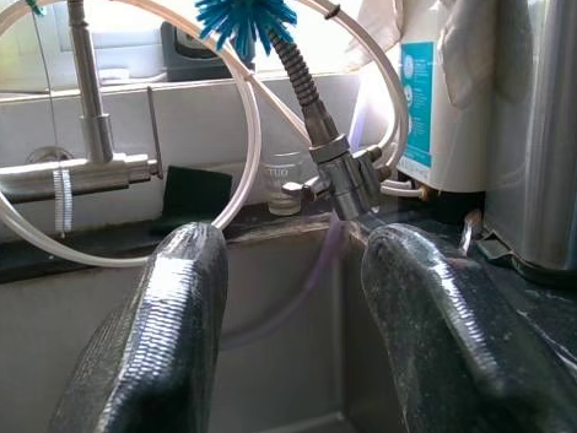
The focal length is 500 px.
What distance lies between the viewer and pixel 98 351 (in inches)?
2.43

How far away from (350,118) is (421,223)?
5.11 inches

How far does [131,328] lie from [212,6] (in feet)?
0.76

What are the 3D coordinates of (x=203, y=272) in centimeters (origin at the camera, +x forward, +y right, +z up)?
(7.6, -1.3, -0.9)

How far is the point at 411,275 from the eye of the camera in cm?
8.2

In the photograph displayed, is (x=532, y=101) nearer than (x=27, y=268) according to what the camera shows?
Yes

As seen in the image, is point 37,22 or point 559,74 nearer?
point 559,74

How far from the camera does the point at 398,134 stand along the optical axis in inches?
14.06

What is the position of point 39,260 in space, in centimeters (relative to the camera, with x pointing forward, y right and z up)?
(39.2, -20.5, -3.6)

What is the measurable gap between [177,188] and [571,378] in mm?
423

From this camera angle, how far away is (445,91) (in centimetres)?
38.0

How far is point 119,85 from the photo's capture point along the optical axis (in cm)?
45.8

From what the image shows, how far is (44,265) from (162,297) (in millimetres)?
373

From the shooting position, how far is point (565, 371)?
0.205 feet

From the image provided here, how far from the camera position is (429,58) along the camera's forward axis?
40.1 cm

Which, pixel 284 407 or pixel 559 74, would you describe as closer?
pixel 559 74

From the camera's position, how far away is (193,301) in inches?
2.70

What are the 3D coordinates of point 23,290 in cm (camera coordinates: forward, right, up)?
(39.2, -21.9, -6.1)

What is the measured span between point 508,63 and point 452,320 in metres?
0.32

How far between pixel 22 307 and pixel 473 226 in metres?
0.37

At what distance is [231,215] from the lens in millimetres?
432

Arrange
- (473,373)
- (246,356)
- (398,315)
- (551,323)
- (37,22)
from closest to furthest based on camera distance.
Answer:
(473,373) < (398,315) < (551,323) < (37,22) < (246,356)

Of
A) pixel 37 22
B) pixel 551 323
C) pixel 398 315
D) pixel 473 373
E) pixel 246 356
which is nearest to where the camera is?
pixel 473 373
